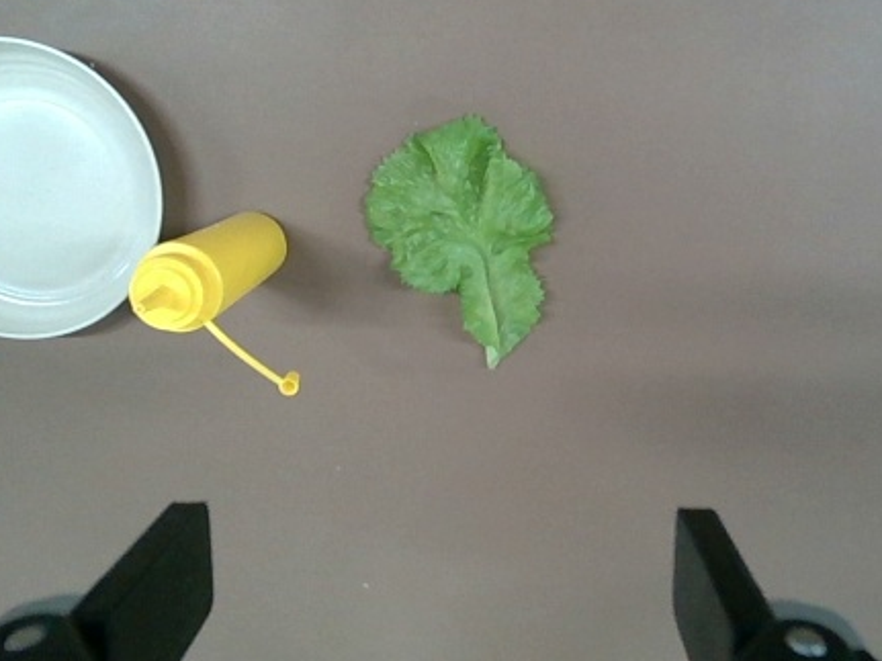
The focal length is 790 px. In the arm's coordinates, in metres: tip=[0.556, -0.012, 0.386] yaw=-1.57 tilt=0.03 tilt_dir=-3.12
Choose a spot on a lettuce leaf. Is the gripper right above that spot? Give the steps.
Lettuce leaf: pixel (459, 213)
Spot straight below the gripper: (480, 248)
Offset right in the image ≈ -0.014 m
Offset up in the image ≈ 0.023 m
Image right, in the arm's axes = (cos(yaw), sin(yaw)) = (cos(-1.57), sin(-1.57)) = (0.001, -1.000)
Image up, in the arm's axes = (-sin(yaw), cos(yaw)) = (1.000, 0.001)
Move = offset right × image right + offset up × image up = -0.014 × (0.001, -1.000) + 0.023 × (1.000, 0.001) = (0.023, 0.014) m
Target = tip + move = (0.556, -0.012) + (0.023, 0.014) = (0.579, 0.002) m
Distance to move = √(0.023² + 0.014²) = 0.027 m
Lined up (within 0.02 m)? 0.027 ≥ 0.02, so no
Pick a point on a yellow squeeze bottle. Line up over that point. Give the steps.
Yellow squeeze bottle: pixel (203, 271)
Spot straight below the gripper: (480, 248)
Offset right in the image ≈ -0.140 m
Offset up in the image ≈ 0.009 m, ignoring height (the point only appears below the landing spot because of the viewpoint)
Image right, in the arm's axes = (cos(yaw), sin(yaw)) = (cos(-1.57), sin(-1.57)) = (0.001, -1.000)
Image up, in the arm's axes = (-sin(yaw), cos(yaw)) = (1.000, 0.001)
Move = offset right × image right + offset up × image up = -0.140 × (0.001, -1.000) + 0.009 × (1.000, 0.001) = (0.009, 0.140) m
Target = tip + move = (0.556, -0.012) + (0.009, 0.140) = (0.565, 0.128) m
Distance to move = √(0.009² + 0.140²) = 0.140 m
Lined up already (within 0.02 m)? 0.140 ≥ 0.02, so no
